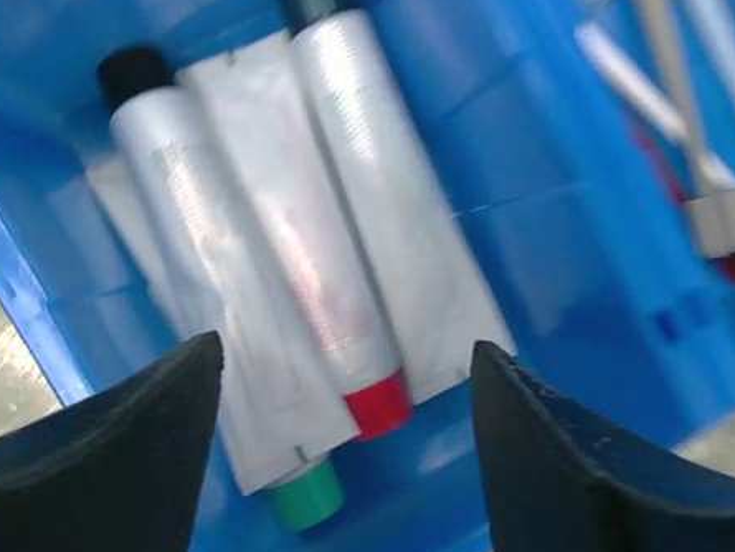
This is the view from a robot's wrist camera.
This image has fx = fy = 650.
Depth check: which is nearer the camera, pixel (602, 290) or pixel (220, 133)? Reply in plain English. Looking at pixel (602, 290) and pixel (220, 133), what sits nearer the lens is pixel (602, 290).
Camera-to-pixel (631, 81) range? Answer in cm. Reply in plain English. The distance between the lens and pixel (631, 81) is 27.5 centimeters.
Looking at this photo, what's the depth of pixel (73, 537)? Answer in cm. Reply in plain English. The z-distance from the camera to pixel (73, 537) is 7.8 centimeters.
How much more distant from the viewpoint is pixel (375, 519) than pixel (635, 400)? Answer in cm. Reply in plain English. The additional distance from the camera to pixel (375, 519), beyond pixel (635, 400), is 5.8 centimeters.
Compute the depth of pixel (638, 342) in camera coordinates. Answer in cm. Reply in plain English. The distance from the camera to pixel (638, 342) is 18.6 centimeters.
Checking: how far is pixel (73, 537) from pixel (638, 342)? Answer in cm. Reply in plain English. In the real scene, pixel (73, 537) and pixel (638, 342) are separated by 15.7 centimeters, point to point.
